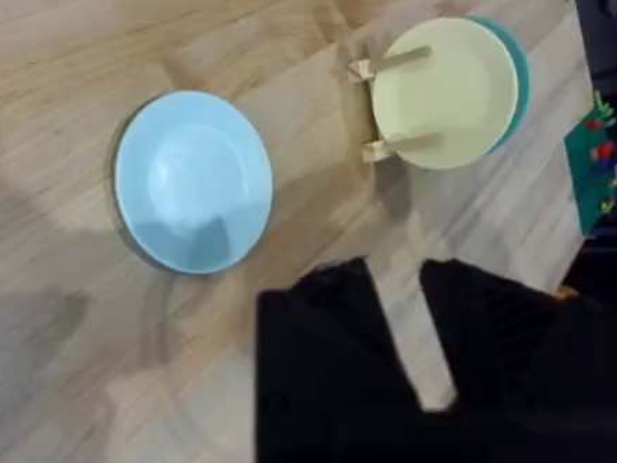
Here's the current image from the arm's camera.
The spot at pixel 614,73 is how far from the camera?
163cm or so.
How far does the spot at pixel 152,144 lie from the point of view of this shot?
I'd estimate 30cm.
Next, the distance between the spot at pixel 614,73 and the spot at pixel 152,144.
Approximately 175cm.
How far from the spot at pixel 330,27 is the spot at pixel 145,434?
roughly 33cm
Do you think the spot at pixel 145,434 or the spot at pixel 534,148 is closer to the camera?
The spot at pixel 145,434 is closer.
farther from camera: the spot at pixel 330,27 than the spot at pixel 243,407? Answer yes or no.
yes
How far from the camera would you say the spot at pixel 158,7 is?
The spot at pixel 158,7 sits about 31cm away.
